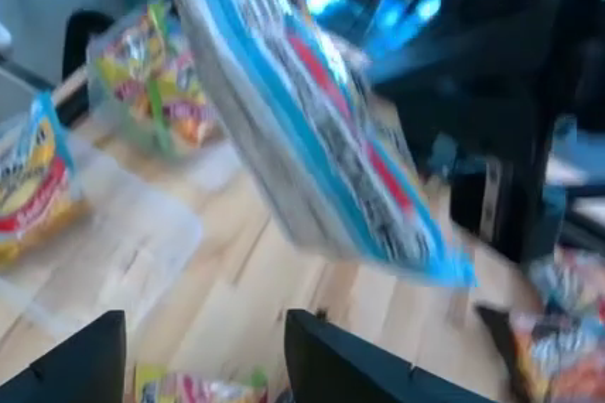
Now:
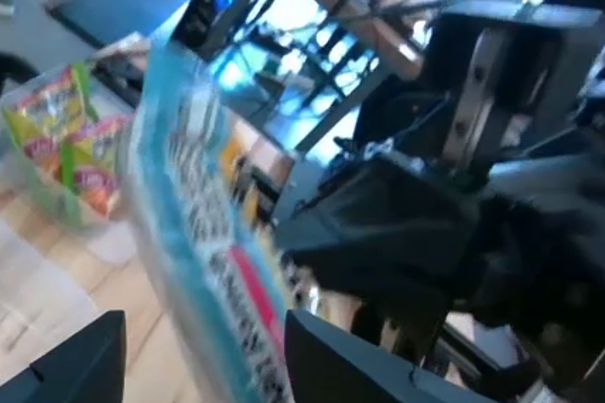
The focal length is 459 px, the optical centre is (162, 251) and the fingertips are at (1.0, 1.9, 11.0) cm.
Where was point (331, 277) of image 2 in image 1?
[412, 114]
